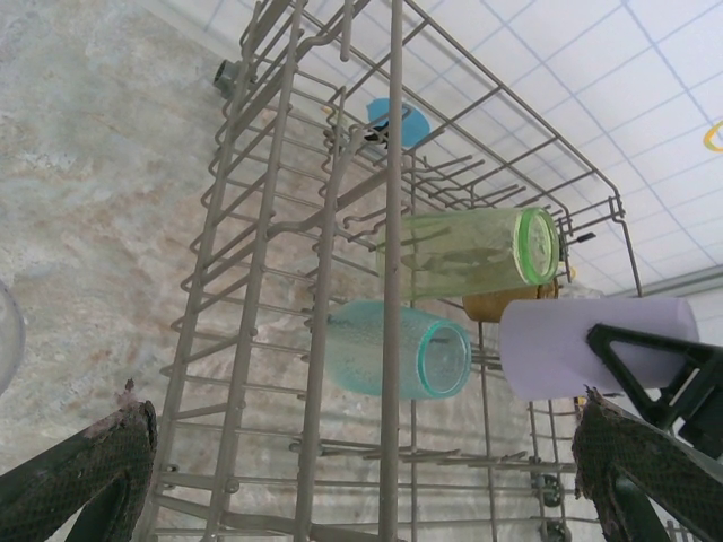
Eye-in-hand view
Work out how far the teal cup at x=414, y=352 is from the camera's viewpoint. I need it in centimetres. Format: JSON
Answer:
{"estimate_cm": 29.3}
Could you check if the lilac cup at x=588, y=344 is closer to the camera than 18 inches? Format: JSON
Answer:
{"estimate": true}
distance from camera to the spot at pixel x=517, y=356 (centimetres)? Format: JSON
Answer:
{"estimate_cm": 36.2}
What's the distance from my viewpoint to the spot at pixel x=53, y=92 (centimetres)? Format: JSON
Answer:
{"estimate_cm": 31.9}
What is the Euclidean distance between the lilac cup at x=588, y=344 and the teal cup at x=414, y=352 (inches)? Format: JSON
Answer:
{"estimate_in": 5.4}
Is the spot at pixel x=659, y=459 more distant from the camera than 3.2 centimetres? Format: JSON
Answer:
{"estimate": true}
